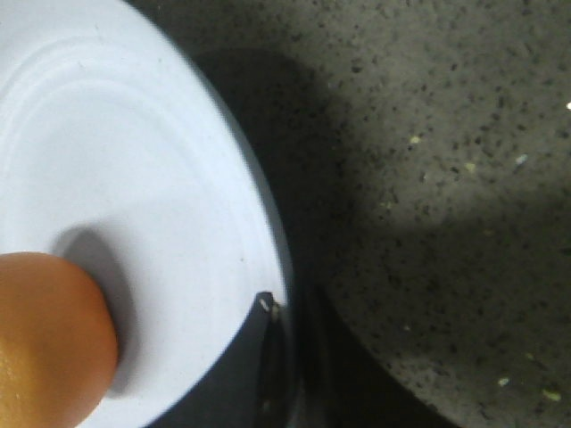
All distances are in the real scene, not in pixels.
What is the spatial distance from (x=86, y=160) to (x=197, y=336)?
84 millimetres

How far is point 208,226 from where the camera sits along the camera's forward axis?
5.83 inches

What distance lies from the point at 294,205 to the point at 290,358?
70 millimetres

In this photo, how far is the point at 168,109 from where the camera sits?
0.15 m

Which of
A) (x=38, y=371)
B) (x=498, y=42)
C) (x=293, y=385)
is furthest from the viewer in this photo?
(x=38, y=371)

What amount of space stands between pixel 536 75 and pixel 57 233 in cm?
18.6

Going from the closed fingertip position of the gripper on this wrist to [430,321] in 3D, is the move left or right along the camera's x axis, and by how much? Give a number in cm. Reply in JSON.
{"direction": "right", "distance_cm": 4.1}

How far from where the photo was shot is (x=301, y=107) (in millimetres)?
153

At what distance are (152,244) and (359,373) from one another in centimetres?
10.8

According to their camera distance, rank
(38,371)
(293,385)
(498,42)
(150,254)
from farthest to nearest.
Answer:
(150,254) → (38,371) → (498,42) → (293,385)

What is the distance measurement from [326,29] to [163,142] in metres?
0.07

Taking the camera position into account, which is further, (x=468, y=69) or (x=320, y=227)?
(x=320, y=227)

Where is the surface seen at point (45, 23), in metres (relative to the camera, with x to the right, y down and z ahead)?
(-0.088, -0.067, 0.165)

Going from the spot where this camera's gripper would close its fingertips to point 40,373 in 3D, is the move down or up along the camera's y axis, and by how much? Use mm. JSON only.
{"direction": "down", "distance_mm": 23}

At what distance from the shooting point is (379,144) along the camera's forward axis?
0.14 metres

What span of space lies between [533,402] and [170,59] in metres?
0.14

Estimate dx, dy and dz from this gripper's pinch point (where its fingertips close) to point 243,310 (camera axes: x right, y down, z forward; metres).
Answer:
(-0.016, 0.002, 0.023)

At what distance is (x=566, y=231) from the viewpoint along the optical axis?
0.365ft

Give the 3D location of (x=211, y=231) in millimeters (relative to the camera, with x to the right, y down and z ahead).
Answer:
(-24, 9, 147)

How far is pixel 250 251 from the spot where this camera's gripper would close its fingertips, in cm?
2.9

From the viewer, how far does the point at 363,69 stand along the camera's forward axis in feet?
0.46

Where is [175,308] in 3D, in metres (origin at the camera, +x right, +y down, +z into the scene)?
(-0.039, 0.038, 0.160)

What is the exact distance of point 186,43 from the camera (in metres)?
0.18

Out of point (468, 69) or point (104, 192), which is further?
point (104, 192)

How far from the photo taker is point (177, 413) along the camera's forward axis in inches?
2.54

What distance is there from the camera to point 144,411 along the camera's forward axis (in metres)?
0.17
